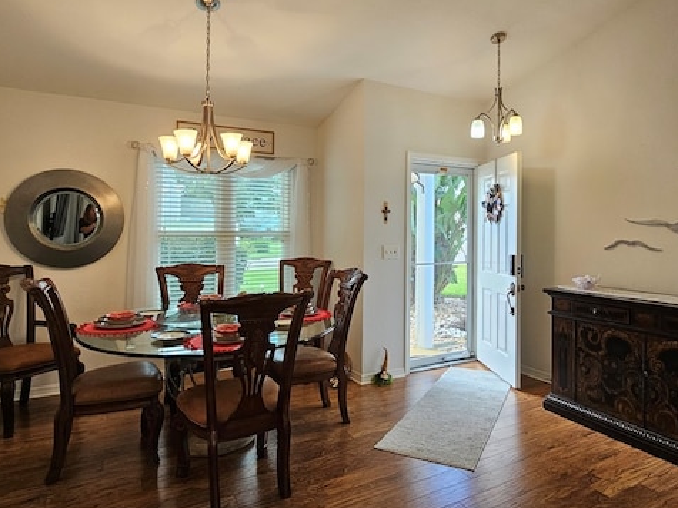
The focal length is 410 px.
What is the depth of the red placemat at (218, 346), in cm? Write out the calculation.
Edge pixels: (185, 340), (239, 348)
Actual size ≈ 27.8 cm
Size in the image = √((239 - 185)² + (348 - 340)²) = 55 px
Distance = focal length · actual size / size in the image = 410 · 27.8 / 55 = 207.2 cm
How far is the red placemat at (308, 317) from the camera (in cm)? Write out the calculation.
Edge pixels: (279, 318), (331, 317)
Actual size ≈ 35.2 cm
Size in the image = √((331 - 279)² + (318 - 317)²) = 52 px
Distance = focal length · actual size / size in the image = 410 · 35.2 / 52 = 277.5 cm
